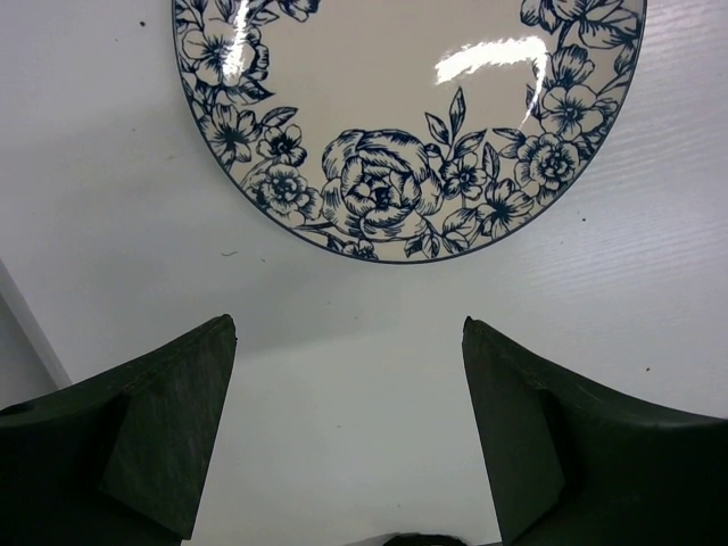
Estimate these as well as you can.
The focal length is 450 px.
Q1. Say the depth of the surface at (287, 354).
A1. 11.5 in, roughly.

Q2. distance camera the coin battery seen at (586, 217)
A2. The camera can't see the coin battery from here.

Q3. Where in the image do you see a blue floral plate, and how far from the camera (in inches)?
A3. (399, 104), 9.1 in

